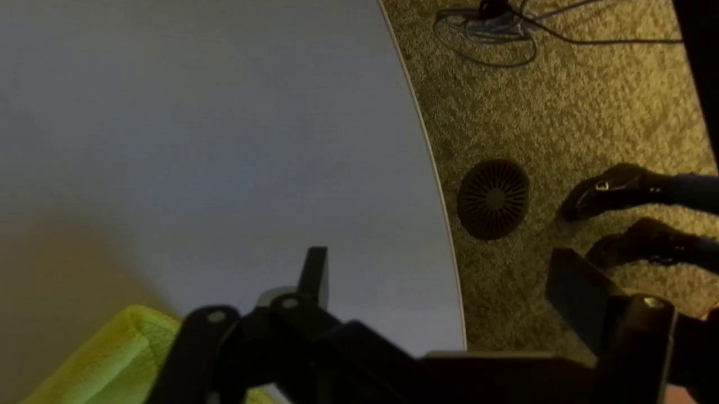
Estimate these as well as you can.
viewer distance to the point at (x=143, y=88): 173 millimetres
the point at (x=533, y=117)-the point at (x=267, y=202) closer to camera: the point at (x=267, y=202)
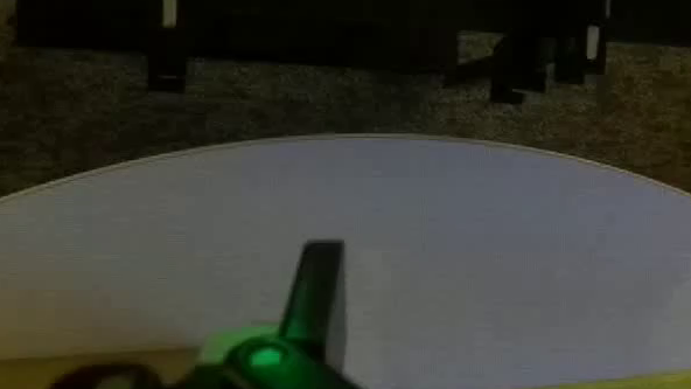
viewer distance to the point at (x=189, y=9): 524 millimetres
